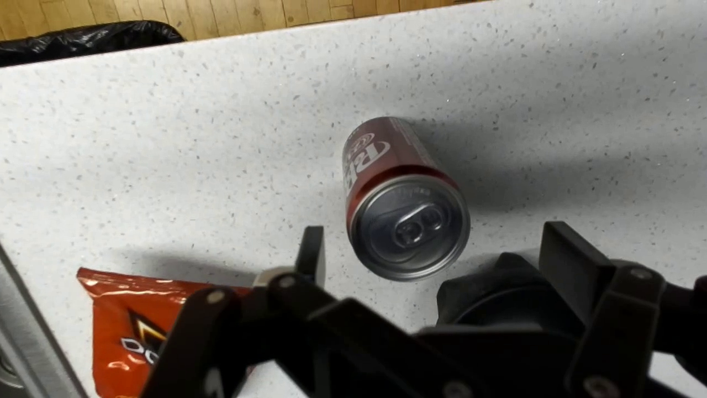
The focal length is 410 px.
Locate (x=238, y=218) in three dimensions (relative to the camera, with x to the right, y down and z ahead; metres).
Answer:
(-0.083, 0.013, 0.284)

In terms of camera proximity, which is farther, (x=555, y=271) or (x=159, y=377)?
(x=555, y=271)

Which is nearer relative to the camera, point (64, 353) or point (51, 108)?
point (51, 108)

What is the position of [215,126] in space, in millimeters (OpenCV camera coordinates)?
(-90, -47, 259)

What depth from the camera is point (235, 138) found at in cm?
26.3

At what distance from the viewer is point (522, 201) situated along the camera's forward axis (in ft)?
0.94

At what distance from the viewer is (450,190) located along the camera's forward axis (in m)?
0.17

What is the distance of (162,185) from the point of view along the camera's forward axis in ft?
0.90

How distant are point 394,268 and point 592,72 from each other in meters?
0.18

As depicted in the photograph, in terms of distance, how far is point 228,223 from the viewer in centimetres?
28.6

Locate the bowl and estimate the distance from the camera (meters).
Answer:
(485, 299), 0.256 meters

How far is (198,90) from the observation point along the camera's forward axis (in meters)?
0.25

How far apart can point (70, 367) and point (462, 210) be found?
35.5cm

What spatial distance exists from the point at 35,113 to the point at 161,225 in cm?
10.2

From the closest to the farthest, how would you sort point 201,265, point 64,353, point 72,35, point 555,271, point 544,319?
point 555,271 < point 544,319 < point 201,265 < point 64,353 < point 72,35

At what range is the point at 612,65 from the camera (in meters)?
0.25

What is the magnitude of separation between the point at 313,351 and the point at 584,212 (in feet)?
0.86

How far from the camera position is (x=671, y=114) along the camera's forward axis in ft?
0.87
